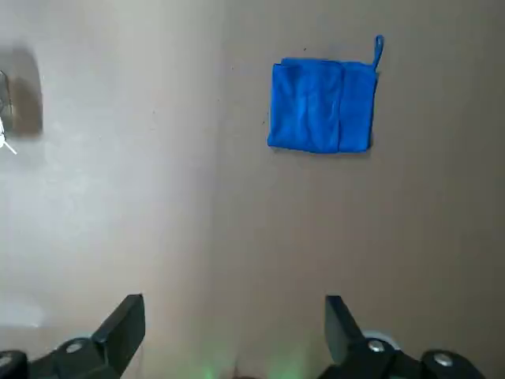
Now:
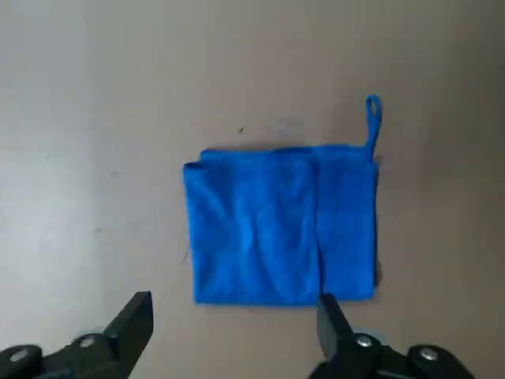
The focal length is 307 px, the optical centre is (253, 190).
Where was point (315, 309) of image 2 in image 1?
[333, 157]
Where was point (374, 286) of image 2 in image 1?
[368, 147]
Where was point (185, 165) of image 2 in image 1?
[274, 64]
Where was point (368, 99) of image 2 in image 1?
[377, 37]
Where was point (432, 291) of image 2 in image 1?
[400, 155]
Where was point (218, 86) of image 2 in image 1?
[295, 23]
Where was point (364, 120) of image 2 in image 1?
[373, 49]
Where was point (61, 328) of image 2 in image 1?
[190, 156]
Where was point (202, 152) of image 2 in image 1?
[282, 59]
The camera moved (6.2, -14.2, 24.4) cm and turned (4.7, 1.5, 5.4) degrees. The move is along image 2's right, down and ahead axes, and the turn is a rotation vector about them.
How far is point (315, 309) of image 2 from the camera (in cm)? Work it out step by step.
Match in image 1: (333, 157)
Lens distortion: small
With the camera's turn undone = (333, 157) rotated by (-4.7, -1.5, -5.4) degrees = (322, 176)
Disparity in y = 176 - 309 = -133 px
Pixels from centre = 176 - 190 = -14 px
Depth = (focal length * move down - pixels from centre * move ahead) / disparity = (307 * (-14.2) - (-14) * 24.4) / (-133) = (-4359.4 - (-341.6)) / (-133) = -4017.8 / (-133) = 30.2 cm
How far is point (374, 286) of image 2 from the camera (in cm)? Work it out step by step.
Match in image 1: (368, 147)
Lens distortion: small
With the camera's turn undone = (368, 147) rotated by (-4.7, -1.5, -5.4) degrees = (355, 163)
Disparity in y = 163 - 286 = -123 px
Pixels from centre = 163 - 190 = -27 px
Depth = (focal length * move down - pixels from centre * move ahead) / disparity = (307 * (-14.2) - (-27) * 24.4) / (-123) = (-4359.4 - (-658.8)) / (-123) = -3700.6 / (-123) = 30.1 cm
